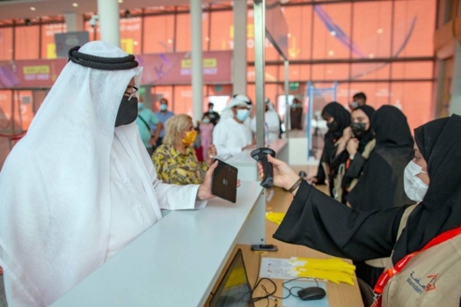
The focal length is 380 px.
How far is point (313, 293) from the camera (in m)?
1.717
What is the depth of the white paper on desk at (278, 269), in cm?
203.1
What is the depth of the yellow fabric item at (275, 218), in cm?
293.9
